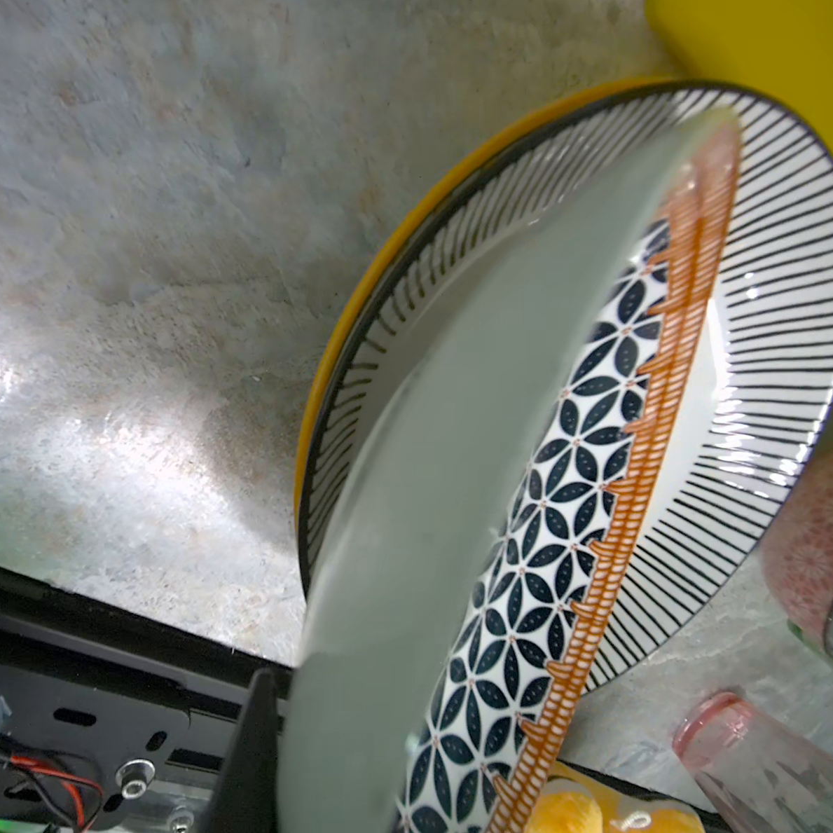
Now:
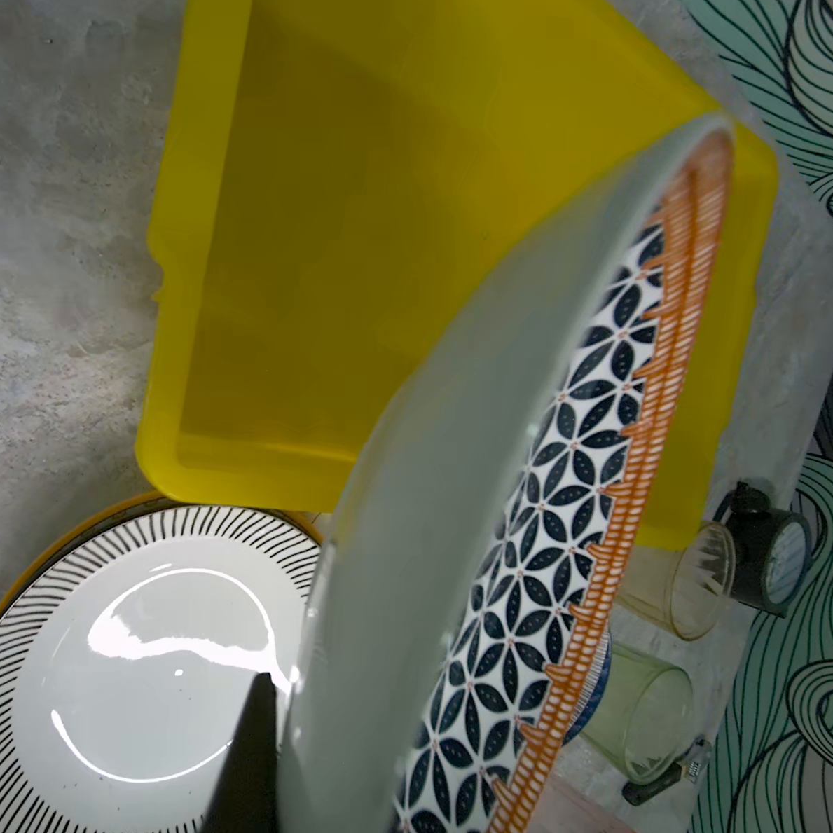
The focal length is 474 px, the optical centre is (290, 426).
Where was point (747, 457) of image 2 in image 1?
out of view
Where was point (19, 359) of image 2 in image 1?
out of view
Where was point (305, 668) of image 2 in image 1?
moved
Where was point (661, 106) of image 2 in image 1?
out of view
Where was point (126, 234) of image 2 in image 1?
out of view
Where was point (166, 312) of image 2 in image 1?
out of view
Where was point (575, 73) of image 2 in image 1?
out of view
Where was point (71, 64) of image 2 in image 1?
out of view
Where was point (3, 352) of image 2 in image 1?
out of view
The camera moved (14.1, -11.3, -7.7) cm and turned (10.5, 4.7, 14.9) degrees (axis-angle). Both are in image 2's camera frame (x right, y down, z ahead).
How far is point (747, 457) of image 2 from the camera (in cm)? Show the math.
Same point in image 1: out of view, so can't triangulate
Depth by eye ≈ 52.5 cm
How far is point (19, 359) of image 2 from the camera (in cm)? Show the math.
Same point in image 1: out of view, so can't triangulate
Depth by eye ≈ 22.8 cm
